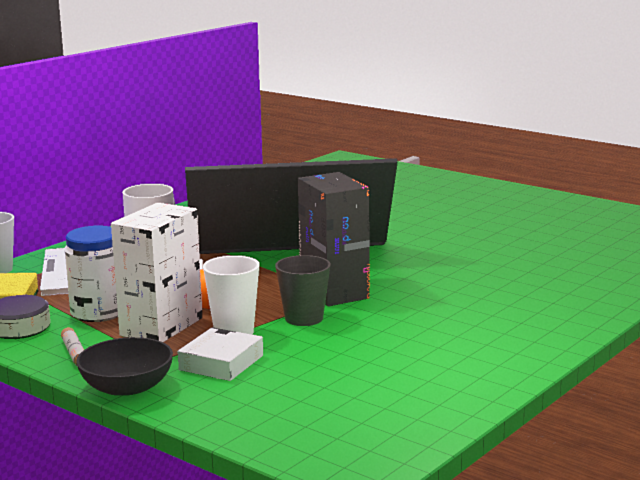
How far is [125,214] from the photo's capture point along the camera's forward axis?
1.863 m

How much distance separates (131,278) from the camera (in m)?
1.541

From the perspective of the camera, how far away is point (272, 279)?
1779 millimetres

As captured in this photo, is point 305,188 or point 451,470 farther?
point 305,188

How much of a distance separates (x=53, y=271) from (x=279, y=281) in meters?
0.412

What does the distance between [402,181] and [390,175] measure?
1.660 ft

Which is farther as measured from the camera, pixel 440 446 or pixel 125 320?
pixel 125 320

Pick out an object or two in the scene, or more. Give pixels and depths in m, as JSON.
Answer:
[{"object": "can", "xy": [23, 316], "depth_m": 1.571}, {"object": "bowl", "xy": [124, 364], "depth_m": 1.471}]

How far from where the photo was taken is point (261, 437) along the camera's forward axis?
4.286 feet

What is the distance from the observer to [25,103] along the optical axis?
2144 millimetres

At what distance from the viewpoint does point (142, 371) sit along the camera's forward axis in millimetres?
1463

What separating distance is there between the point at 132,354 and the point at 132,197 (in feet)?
1.389

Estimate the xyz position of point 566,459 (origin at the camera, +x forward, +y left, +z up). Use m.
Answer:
(2.986, -0.636, -0.567)

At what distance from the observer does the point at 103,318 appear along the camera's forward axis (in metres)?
1.624

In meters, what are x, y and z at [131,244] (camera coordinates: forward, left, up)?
(1.523, 0.248, -0.006)

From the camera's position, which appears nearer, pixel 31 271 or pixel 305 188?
pixel 305 188

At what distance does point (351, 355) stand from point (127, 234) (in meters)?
0.334

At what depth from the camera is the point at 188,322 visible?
1606 mm
